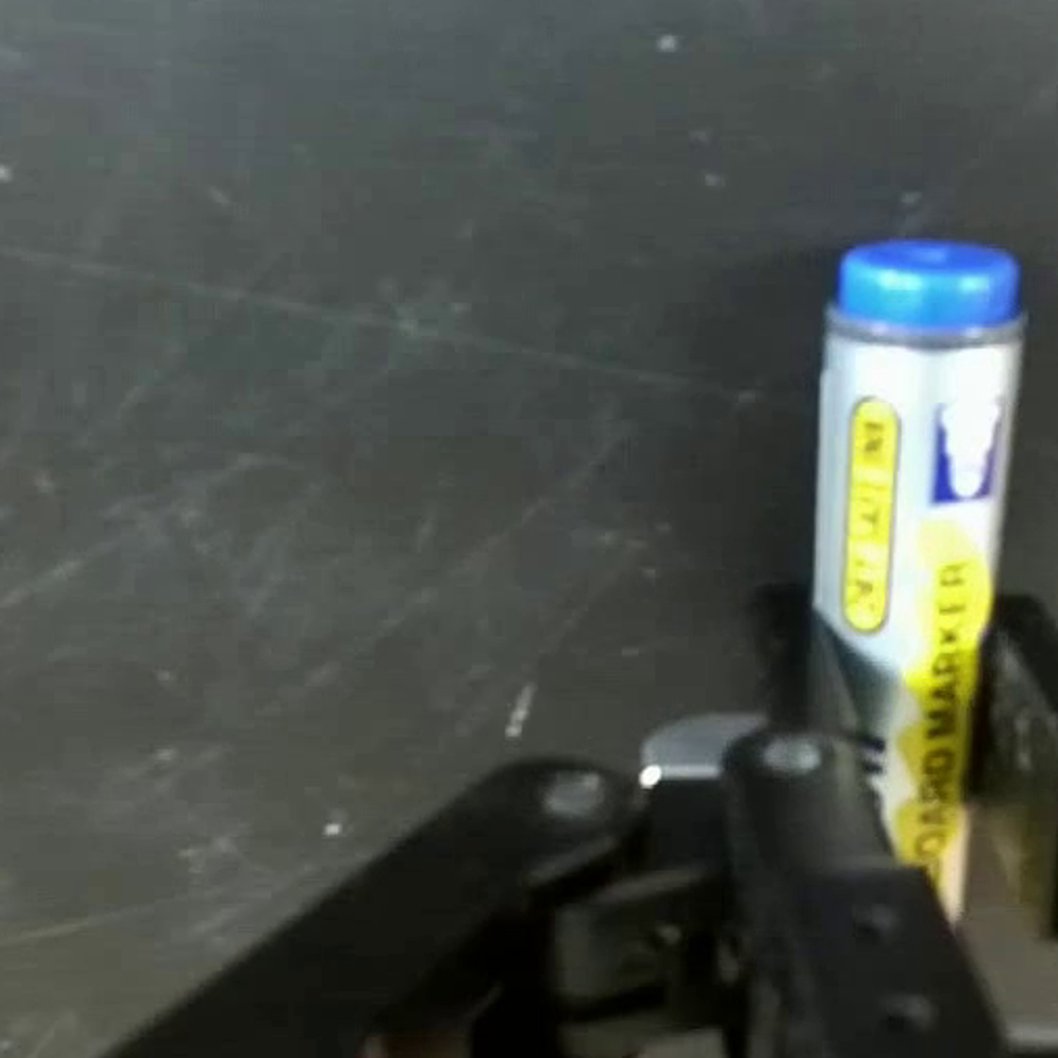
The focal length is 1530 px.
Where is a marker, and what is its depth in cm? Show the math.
Pixel: (923, 318)
Opposite edges: (816, 562), (994, 579)
Size in pixels = sqrt((994 - 816)^2 + (579 - 562)^2) = 179 px
True size: about 1.8 cm
Distance from the camera = focal length * true size / size in pixels = 1530 * 1.8 / 179 = 15.4 cm
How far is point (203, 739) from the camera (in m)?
0.192
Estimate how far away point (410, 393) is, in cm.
16.9
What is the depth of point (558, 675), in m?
0.190
